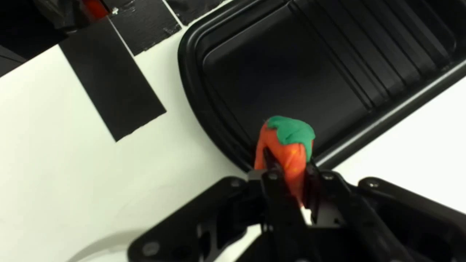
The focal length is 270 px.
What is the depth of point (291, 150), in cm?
14.8
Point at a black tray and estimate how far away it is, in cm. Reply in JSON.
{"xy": [337, 64], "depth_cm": 23.5}
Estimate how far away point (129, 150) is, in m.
0.224
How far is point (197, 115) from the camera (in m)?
0.204
